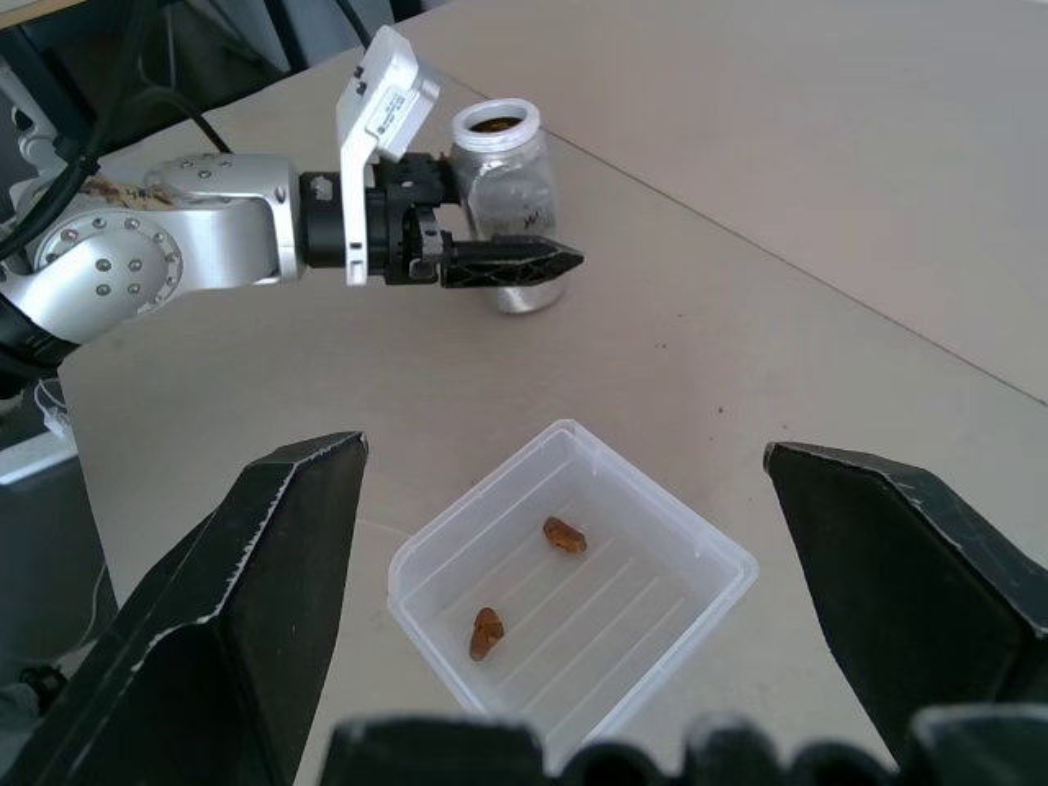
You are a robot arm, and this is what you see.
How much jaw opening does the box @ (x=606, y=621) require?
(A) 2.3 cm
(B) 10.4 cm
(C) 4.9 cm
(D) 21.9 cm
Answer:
B
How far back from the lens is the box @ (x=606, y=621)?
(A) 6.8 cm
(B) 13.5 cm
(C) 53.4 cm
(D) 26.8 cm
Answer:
D
